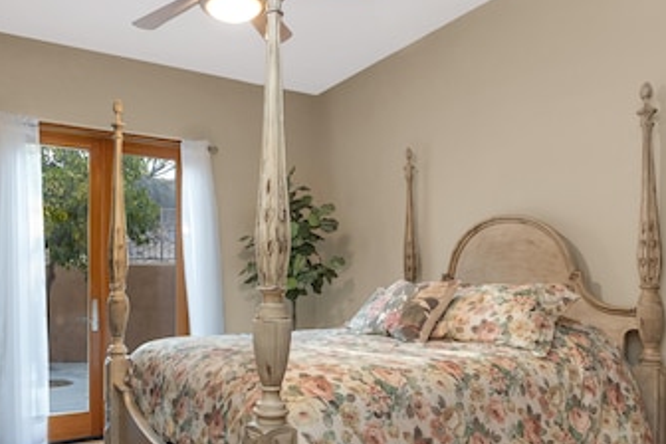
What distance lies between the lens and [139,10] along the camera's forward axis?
3510 millimetres

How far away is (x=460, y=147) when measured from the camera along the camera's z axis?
3865 millimetres

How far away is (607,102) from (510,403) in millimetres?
1749

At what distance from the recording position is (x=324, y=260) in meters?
4.94

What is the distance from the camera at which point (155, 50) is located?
4.07 meters

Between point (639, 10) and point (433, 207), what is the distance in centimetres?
153

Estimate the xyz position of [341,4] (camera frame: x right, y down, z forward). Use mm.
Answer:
(27, -1287, 3615)

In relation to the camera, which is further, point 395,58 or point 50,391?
point 395,58

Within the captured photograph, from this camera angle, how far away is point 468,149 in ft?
12.5

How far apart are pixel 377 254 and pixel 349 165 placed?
2.71ft

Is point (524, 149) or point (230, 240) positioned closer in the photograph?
point (524, 149)

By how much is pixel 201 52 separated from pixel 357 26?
112 centimetres

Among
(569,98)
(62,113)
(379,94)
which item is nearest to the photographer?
(569,98)

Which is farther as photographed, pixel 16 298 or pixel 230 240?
pixel 230 240

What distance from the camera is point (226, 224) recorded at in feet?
15.0

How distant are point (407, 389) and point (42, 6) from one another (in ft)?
10.2

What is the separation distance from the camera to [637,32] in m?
3.06

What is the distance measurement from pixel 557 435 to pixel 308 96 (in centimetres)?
375

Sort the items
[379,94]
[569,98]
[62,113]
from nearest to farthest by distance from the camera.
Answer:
[569,98] → [62,113] → [379,94]

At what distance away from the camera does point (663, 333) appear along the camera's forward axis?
9.09ft

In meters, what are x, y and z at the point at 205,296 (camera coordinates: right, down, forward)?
(-1.00, 0.58, 4.27)

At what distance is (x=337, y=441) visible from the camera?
5.23 ft

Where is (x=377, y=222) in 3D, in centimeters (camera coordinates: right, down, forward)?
(32, 2, 453)
